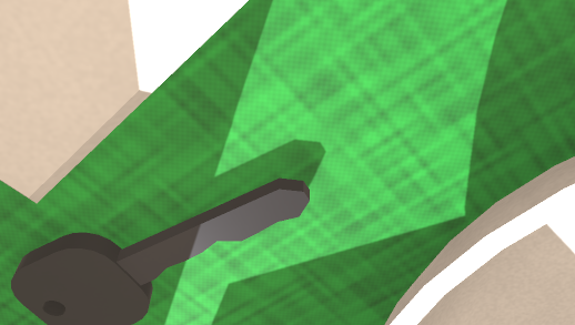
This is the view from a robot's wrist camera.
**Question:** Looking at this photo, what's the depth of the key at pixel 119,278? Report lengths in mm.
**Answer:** The depth is 103 mm.

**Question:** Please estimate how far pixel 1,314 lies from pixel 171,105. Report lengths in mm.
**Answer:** Around 58 mm.

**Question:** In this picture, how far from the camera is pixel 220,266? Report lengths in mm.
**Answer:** The camera is 107 mm from pixel 220,266.

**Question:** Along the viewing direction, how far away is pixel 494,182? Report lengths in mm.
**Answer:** About 96 mm from the camera.

